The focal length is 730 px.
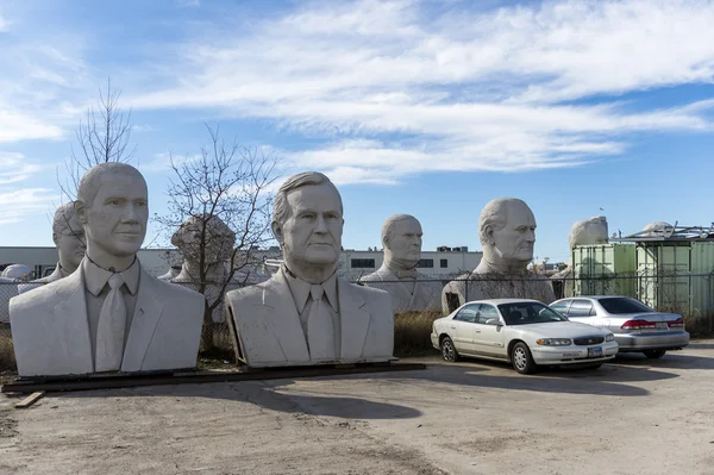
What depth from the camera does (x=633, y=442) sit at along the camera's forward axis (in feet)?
24.7

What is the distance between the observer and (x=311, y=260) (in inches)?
484

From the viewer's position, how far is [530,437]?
775 cm

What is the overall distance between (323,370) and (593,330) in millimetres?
4794

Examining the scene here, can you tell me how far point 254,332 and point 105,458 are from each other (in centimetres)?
534

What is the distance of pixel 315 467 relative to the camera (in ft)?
21.7

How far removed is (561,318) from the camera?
45.5 ft

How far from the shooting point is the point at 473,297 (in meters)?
20.5

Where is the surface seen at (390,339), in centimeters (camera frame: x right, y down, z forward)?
(61, 183, 1312)

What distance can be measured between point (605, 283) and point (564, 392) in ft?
48.2

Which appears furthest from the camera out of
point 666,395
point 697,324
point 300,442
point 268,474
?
point 697,324

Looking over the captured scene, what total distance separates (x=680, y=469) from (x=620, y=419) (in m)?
2.24

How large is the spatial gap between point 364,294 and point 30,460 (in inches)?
275

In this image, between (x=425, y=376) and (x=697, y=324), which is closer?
(x=425, y=376)

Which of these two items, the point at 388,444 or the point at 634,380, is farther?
the point at 634,380

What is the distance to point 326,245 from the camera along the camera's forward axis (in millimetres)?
12414

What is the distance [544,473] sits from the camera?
6.38m

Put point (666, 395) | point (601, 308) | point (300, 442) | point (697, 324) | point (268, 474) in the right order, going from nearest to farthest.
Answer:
point (268, 474)
point (300, 442)
point (666, 395)
point (601, 308)
point (697, 324)

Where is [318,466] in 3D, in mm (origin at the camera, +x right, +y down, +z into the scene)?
(-352, 2078, 6660)

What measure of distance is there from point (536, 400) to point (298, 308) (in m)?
4.42

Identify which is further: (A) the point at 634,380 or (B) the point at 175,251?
(B) the point at 175,251

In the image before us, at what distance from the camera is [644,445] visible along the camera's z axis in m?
7.37

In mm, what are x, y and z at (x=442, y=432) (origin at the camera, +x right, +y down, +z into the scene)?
(930, 2134, 8008)
